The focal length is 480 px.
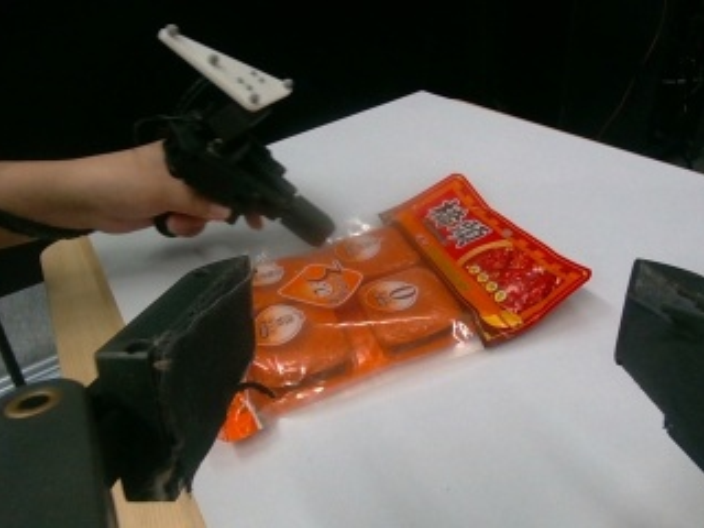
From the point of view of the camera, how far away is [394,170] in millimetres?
528

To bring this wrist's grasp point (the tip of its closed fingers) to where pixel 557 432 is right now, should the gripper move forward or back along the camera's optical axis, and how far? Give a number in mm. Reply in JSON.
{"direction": "forward", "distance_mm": 138}

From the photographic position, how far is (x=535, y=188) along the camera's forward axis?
0.455m

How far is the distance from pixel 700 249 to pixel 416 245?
220 millimetres

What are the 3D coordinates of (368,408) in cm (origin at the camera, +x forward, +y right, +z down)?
(28.3, 1.0, 8.5)

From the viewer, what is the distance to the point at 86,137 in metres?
1.057

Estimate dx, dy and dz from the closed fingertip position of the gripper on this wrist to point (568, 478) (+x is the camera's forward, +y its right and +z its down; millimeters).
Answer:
(118, 91, 98)

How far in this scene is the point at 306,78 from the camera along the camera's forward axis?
128.9 centimetres

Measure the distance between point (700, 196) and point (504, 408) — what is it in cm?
29.9

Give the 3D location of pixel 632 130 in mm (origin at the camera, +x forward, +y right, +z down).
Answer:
(1499, 924, -439)

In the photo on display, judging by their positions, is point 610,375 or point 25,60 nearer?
point 610,375

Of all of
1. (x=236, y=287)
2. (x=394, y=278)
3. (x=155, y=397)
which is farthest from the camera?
(x=394, y=278)

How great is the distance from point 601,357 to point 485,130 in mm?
374

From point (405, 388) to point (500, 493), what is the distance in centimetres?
8.2

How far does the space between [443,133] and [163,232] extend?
354mm

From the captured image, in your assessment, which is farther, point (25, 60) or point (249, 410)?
point (25, 60)

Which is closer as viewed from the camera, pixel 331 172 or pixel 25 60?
pixel 331 172

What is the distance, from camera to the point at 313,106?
133.6 centimetres

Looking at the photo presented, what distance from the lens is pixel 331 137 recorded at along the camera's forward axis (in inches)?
24.84

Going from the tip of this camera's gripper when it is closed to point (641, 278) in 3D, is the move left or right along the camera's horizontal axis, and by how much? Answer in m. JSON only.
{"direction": "right", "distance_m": 0.036}

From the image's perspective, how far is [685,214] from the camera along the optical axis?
1.270 ft

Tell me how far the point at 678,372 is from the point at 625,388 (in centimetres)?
22.1

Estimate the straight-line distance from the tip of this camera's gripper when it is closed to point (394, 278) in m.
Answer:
0.235

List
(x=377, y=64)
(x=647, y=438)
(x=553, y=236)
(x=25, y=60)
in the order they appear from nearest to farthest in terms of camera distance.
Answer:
(x=647, y=438)
(x=553, y=236)
(x=25, y=60)
(x=377, y=64)

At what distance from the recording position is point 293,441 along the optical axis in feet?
0.898

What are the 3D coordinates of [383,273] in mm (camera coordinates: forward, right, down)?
(351, 24, 7)

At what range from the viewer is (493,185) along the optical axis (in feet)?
1.548
